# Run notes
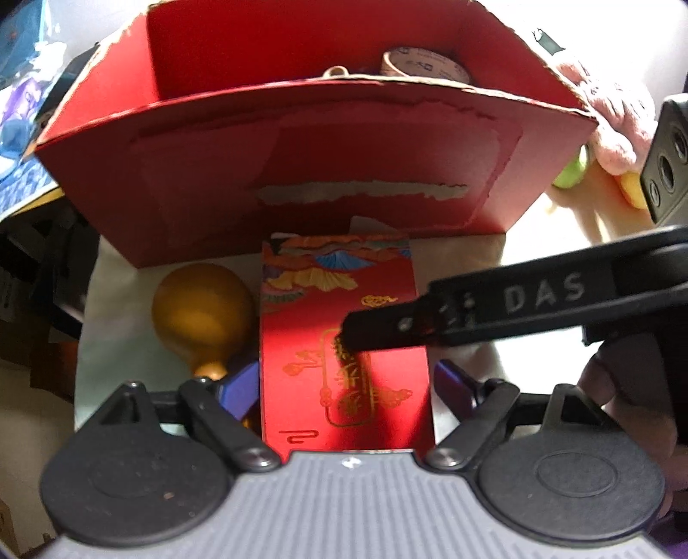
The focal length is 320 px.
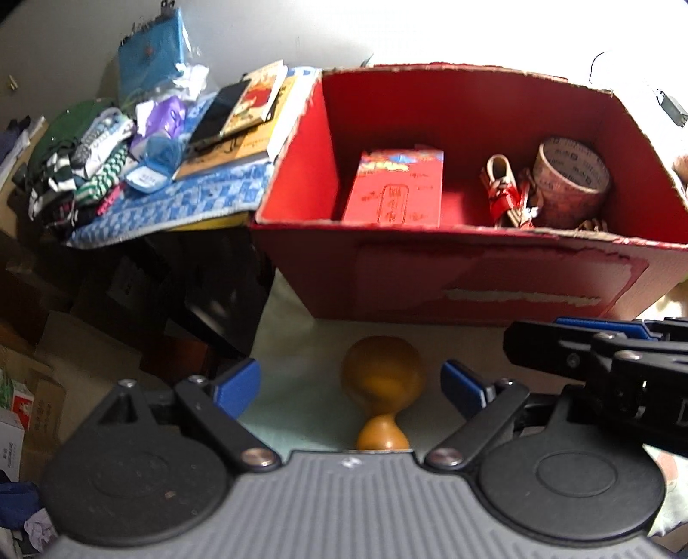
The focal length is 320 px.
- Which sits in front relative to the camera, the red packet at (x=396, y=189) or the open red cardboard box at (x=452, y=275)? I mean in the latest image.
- The open red cardboard box
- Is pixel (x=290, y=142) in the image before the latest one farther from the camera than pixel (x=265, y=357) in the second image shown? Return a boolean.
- False
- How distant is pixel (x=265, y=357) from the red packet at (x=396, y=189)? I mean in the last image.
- 18.7 centimetres
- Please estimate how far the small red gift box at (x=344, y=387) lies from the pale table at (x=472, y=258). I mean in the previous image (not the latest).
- 14.3 centimetres
